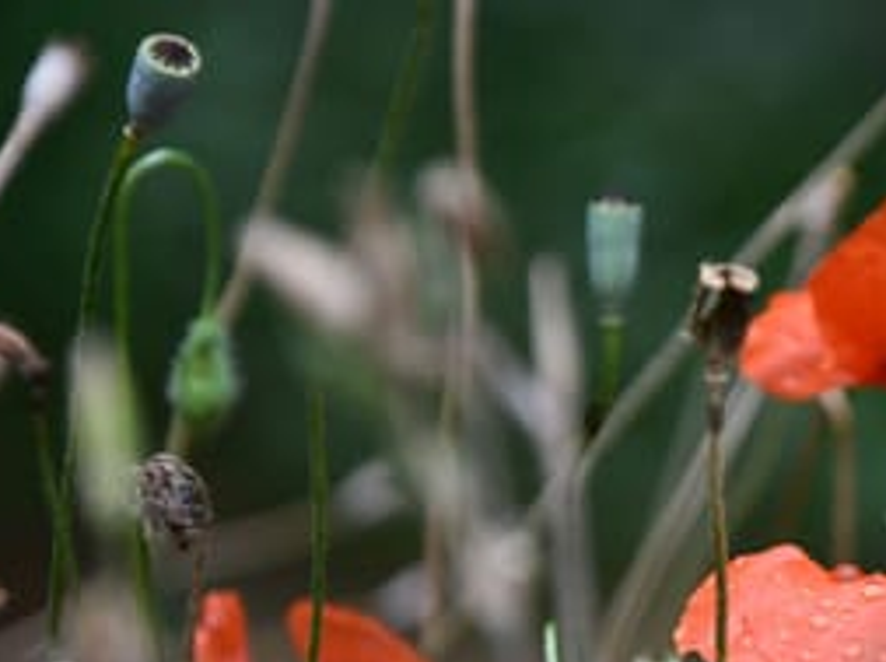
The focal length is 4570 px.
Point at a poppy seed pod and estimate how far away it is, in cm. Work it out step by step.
Position in the image: (614, 250)
Endpoints: (611, 197), (614, 313)
Apparent span = sqrt((614 - 611)^2 + (313 - 197)^2) = 116 px
True span: about 1.8 cm
Depth = focal length * true span / apparent span = 4570 * 1.8 / 116 = 70.9 cm
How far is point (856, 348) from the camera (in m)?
0.754
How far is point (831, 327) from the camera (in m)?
0.753
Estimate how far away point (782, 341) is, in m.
0.774
